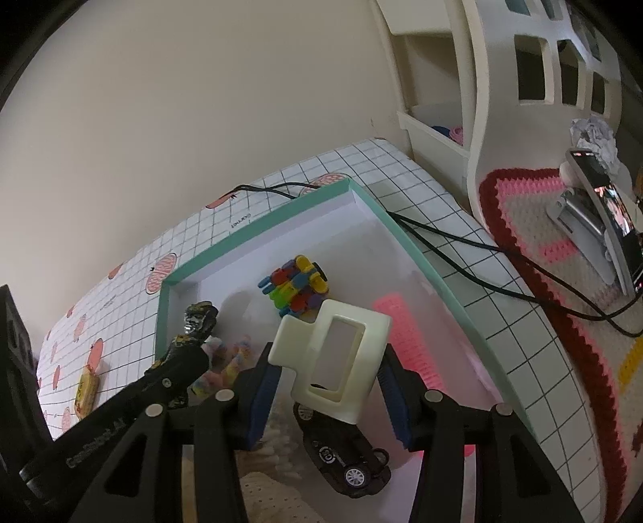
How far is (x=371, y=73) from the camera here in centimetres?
30.1

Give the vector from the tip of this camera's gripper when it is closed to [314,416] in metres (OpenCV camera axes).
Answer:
(-0.007, 0.033, -0.014)

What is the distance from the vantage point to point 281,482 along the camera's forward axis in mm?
106

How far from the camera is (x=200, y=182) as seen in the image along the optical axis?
392 mm

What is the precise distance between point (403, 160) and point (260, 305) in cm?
24.5

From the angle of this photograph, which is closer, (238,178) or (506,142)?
(506,142)

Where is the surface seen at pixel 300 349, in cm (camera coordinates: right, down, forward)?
(-1.1, 2.8, 10.4)

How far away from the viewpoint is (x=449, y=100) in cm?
34.9

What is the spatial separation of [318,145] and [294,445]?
0.441 meters

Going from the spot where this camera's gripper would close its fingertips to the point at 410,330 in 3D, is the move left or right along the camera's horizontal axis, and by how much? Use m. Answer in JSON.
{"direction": "right", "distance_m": 0.048}

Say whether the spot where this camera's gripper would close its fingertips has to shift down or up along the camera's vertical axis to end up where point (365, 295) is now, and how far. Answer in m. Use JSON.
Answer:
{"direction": "up", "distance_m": 0.028}

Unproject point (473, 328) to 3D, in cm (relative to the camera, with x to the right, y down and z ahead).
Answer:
(8.3, 2.5, 11.9)

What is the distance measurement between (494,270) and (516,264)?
0.027 m

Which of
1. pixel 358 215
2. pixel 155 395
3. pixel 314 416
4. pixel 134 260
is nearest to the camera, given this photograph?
pixel 155 395

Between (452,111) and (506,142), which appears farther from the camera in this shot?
(452,111)

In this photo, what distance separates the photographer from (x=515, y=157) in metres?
0.163

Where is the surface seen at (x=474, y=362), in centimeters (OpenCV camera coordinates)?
(9.1, 4.8, 12.6)

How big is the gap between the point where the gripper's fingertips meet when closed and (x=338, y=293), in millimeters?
67

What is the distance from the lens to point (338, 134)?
38.8 cm

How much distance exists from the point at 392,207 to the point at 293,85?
0.920 feet

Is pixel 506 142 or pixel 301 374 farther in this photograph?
pixel 506 142

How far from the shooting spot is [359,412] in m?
0.092

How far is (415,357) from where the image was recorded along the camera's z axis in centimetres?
12.5

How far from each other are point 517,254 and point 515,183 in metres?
0.079

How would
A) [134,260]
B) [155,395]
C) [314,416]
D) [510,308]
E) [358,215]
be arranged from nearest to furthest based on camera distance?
[155,395], [314,416], [510,308], [358,215], [134,260]

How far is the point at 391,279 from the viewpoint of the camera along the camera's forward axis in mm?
182

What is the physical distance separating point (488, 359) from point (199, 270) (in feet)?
0.868
